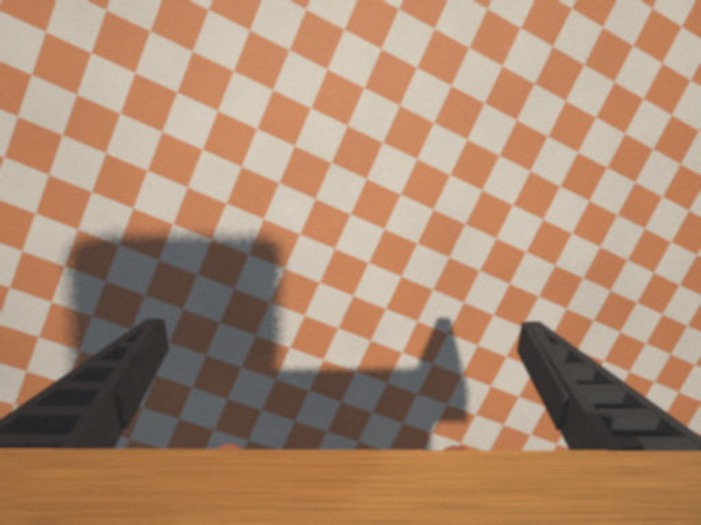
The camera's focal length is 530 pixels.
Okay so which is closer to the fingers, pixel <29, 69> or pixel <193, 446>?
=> pixel <193, 446>
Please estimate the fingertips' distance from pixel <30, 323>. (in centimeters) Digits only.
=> 11.1
